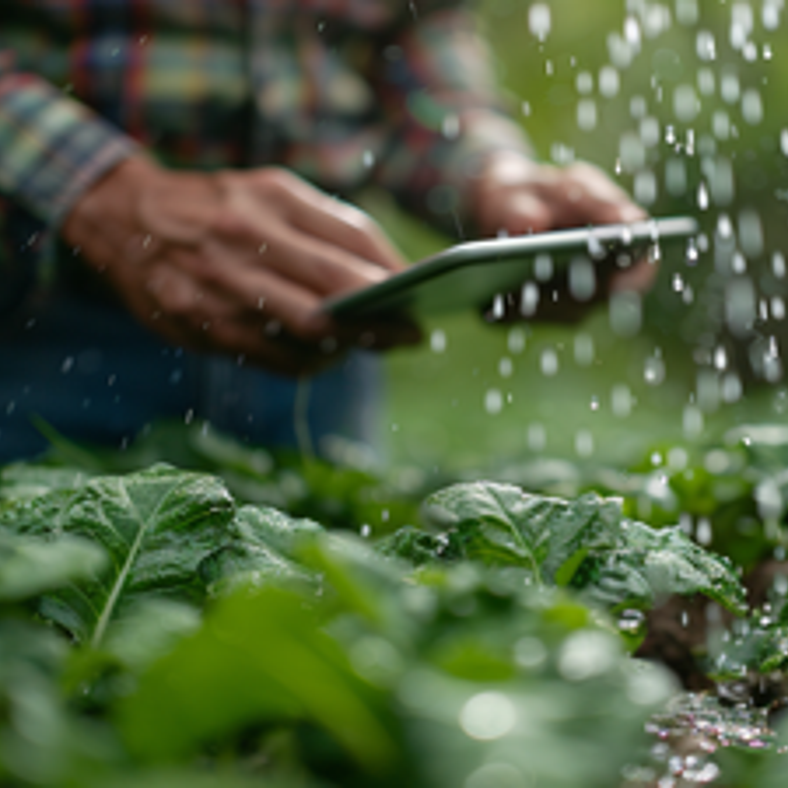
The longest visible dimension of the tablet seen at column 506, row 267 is 22 cm.
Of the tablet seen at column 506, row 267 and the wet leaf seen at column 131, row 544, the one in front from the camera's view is the wet leaf.
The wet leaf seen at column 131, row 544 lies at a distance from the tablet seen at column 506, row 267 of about 32 cm.
